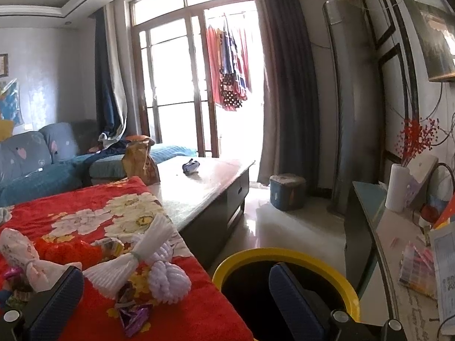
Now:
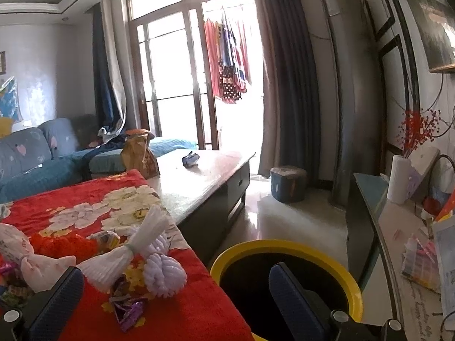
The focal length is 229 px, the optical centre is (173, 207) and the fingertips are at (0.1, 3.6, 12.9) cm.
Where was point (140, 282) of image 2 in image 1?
[144, 288]
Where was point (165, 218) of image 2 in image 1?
[170, 226]
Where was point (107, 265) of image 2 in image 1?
[113, 272]
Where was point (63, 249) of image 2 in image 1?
[68, 255]
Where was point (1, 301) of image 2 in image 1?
[6, 306]
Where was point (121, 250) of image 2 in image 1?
[126, 257]
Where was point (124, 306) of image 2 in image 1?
[129, 312]
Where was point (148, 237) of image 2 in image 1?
[153, 245]
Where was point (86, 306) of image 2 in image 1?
[90, 310]
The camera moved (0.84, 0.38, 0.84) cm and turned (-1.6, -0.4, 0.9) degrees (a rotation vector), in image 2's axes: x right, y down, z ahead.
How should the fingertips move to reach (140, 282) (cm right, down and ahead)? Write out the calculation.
Match in image 1: (144, 288)
Lens distortion: small
With the camera's turn undone = (144, 288) rotated by (1.6, 0.4, -0.9) degrees = (147, 281)
Shift in x = 147 - 140 = 7 px, too small to triangulate
Estimated depth ≈ 30.3 cm
Right of the camera ≈ -4.5 cm
Down from the camera ≈ 10.4 cm
Offset = (right, down, depth) - fingertips = (-4.5, 10.4, 30.3) - (0.1, 3.6, 12.9) = (-4.6, 6.8, 17.4) cm
If I closed now, would that point be between the fingertips? no
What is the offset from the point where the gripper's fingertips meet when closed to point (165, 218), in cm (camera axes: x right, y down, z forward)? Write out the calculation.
Match in image 1: (170, 226)
Lens distortion: small
With the camera's turn undone = (170, 226) rotated by (1.6, 0.4, -0.9) degrees = (172, 220)
Shift in x = 172 - 165 = 7 px, too small to triangulate
Estimated depth ≈ 31.1 cm
Right of the camera = (x - centre x) * depth / focal length = (165 - 173) * 31.1 / 229 = -1.1 cm
Down from the camera = (y - centre y) * depth / focal length = (218 - 207) * 31.1 / 229 = 1.5 cm
Offset = (right, down, depth) - fingertips = (-1.1, 1.5, 31.1) - (0.1, 3.6, 12.9) = (-1.2, -2.1, 18.2) cm
If I closed now, would that point be between the fingertips? no
